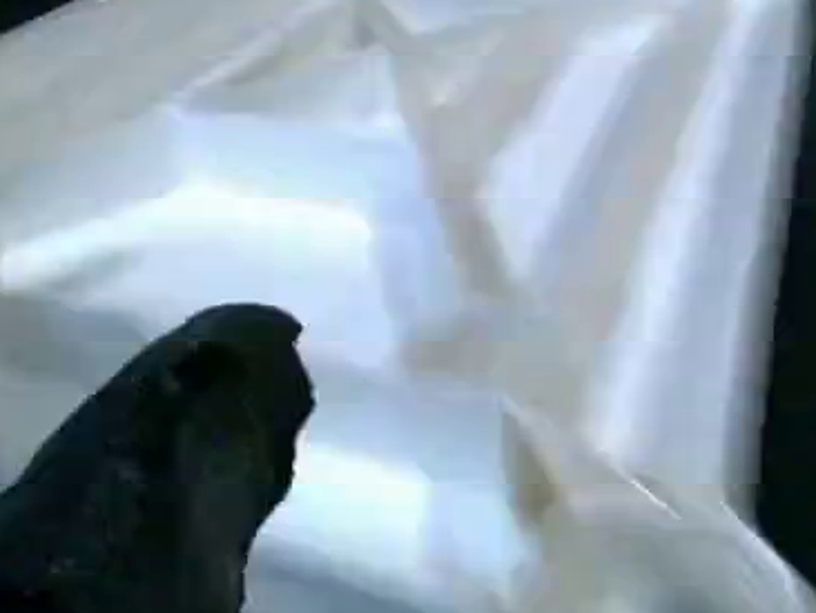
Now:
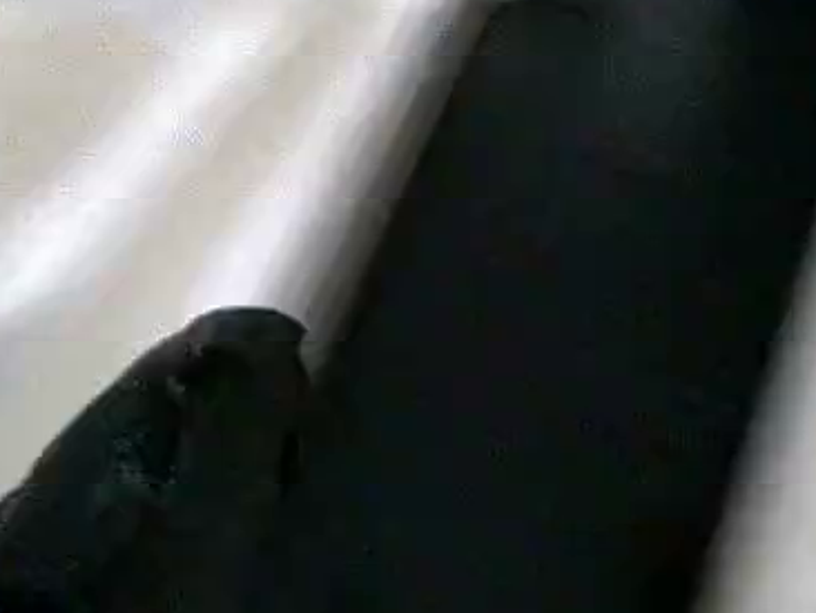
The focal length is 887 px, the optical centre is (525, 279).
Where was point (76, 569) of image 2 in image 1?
on the gripper
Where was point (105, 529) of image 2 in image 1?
on the gripper
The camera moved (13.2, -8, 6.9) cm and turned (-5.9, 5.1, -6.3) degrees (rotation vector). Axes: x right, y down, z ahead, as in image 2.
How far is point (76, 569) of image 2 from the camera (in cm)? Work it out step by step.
Same point in image 1: it moves with the camera, so can't triangulate
Estimated depth ~ 5.9 cm
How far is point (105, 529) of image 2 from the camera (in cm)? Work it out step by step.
Same point in image 1: it moves with the camera, so can't triangulate
Estimated depth ~ 6.3 cm
